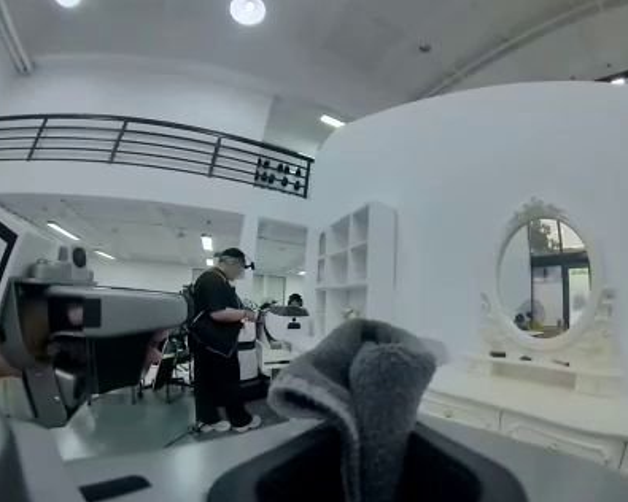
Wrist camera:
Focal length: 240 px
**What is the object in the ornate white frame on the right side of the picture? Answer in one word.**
Mirror

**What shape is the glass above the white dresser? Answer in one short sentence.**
The glass is oval.

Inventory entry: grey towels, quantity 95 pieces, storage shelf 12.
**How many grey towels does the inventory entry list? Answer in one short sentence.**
The entry lists 95 pieces.

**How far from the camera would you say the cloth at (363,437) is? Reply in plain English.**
Estimated at 0.2 ft.

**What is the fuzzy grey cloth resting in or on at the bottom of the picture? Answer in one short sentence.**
The grey cloth is draped over a dark container.

